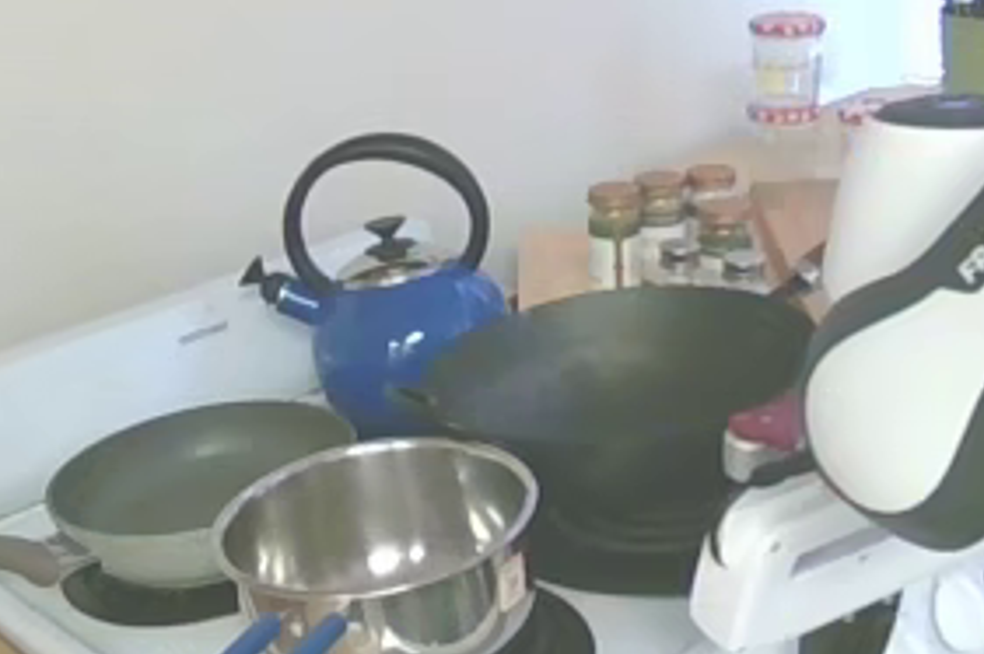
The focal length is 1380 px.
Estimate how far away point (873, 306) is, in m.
0.488
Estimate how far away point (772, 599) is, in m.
0.635
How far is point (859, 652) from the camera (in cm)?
71.0
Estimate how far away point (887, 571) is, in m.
0.677
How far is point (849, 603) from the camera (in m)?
0.671
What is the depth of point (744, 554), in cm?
62.0
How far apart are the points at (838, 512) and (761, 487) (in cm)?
4.5
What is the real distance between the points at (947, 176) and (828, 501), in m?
0.162
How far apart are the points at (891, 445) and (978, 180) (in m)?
0.138
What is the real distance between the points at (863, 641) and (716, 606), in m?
0.117
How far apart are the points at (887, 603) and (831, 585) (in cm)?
6.4
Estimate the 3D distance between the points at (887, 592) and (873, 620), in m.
0.017
